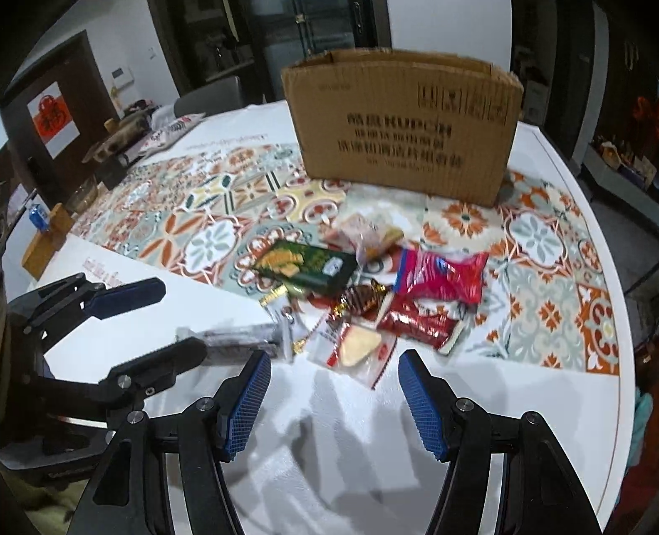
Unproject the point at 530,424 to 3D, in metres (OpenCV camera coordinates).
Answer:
(0.068, 0.052, 0.054)

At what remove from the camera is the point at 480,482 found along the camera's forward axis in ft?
0.13

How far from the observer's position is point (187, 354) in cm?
10.6

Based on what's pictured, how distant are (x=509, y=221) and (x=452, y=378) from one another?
0.627 feet

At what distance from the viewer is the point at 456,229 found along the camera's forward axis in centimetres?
23.5

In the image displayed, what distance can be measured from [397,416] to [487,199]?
235mm

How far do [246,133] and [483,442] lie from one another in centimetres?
61.1

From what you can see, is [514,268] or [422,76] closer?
[422,76]

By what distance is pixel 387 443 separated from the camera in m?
0.14

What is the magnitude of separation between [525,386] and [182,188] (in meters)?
0.54

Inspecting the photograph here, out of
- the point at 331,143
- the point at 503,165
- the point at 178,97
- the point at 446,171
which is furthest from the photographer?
the point at 178,97

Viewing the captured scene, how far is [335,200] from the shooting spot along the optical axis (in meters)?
0.29

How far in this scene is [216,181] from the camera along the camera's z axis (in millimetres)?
376

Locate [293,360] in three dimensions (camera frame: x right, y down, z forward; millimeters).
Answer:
(-27, 70, 183)

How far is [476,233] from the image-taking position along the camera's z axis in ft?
0.75

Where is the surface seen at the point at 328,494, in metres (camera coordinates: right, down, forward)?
(-0.001, 0.150, 0.120)

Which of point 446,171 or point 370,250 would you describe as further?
point 446,171

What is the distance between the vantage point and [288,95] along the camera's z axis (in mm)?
225

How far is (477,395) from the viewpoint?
14.3 cm

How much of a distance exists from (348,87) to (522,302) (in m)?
0.25

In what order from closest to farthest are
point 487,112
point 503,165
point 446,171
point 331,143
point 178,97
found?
point 487,112, point 503,165, point 446,171, point 331,143, point 178,97

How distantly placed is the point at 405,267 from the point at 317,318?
8.3cm

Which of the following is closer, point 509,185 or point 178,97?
point 509,185
